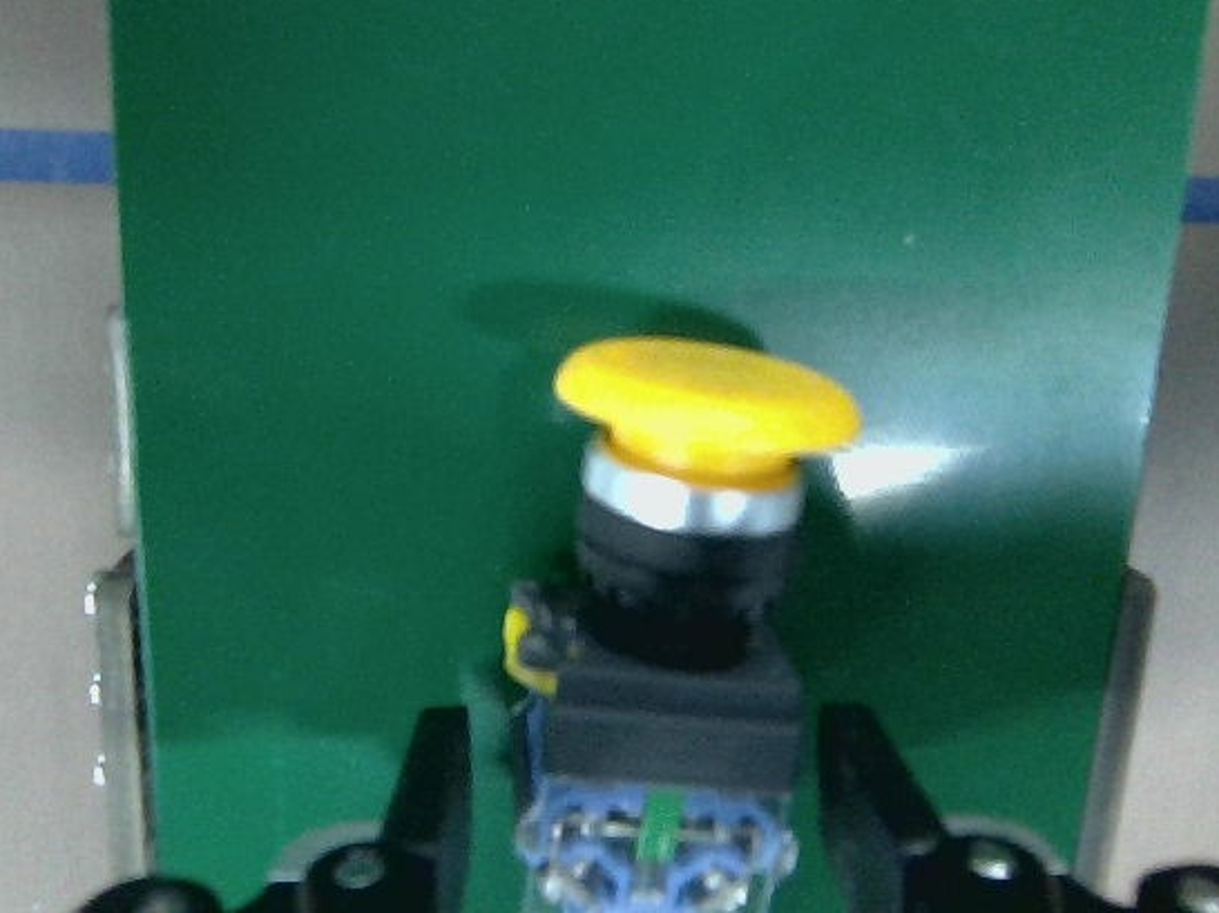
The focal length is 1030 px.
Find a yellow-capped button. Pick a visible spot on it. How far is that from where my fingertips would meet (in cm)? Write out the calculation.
Where the fingertips would meet: at (652, 752), depth ~ 16.0 cm
Yellow-capped button: at (697, 411), depth ~ 12.6 cm
Ahead = object depth - fingertip depth = 12.6 - 16.0 = -3.4 cm
Right of the fingertips ~ 0.3 cm
Down from the fingertips ~ -5.4 cm
Straight-line distance = sqrt(ahead**2 + right**2 + down**2) = sqrt((-3.4)**2 + 0.3**2 + (-5.4)**2) = 6.4 cm
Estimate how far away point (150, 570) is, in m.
0.15
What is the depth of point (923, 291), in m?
0.15
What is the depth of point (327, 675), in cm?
15.2
